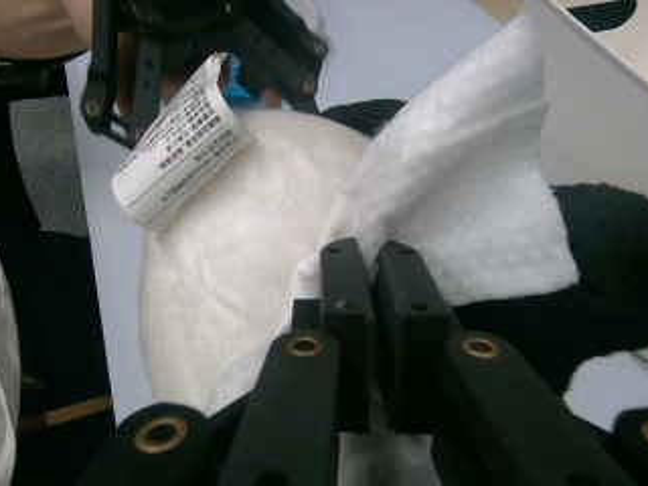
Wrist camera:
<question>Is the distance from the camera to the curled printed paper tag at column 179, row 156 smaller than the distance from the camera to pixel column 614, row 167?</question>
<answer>yes</answer>
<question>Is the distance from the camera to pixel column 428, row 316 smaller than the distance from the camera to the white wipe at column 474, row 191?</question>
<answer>yes</answer>
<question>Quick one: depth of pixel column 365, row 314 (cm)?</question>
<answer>7.5</answer>
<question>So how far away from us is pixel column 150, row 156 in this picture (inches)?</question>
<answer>5.9</answer>
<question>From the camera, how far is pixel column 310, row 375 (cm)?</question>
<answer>6.3</answer>
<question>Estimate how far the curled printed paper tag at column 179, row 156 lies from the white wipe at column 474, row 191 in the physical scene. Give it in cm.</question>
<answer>9.2</answer>
